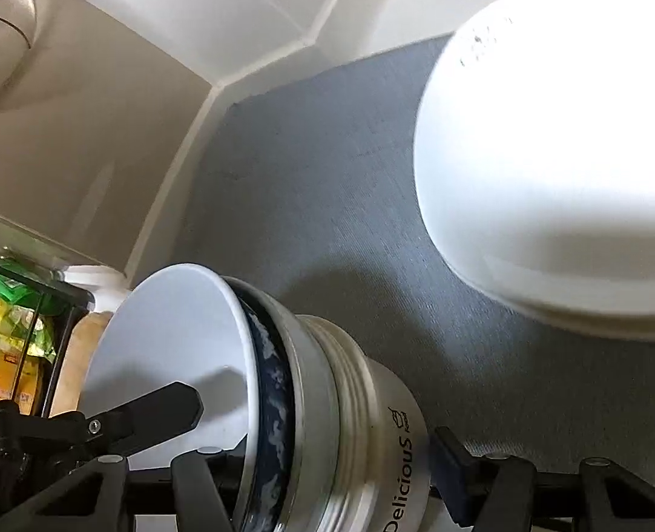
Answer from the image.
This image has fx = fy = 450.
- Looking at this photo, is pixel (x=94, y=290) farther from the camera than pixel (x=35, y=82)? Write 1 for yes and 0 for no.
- 1
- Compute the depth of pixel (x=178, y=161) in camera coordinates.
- Looks like 42.1 centimeters.
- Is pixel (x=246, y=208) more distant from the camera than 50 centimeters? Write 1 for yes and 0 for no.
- 0
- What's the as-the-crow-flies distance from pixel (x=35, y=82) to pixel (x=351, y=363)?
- Around 38.3 centimeters, point to point.
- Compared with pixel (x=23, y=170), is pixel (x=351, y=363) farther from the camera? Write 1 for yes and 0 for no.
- 0
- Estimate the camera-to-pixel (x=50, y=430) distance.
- I'd say 12.0 centimeters.
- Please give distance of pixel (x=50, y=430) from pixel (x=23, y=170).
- They're about 29.7 centimeters apart.
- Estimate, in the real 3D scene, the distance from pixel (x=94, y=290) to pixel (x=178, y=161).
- Approximately 30.4 centimeters.
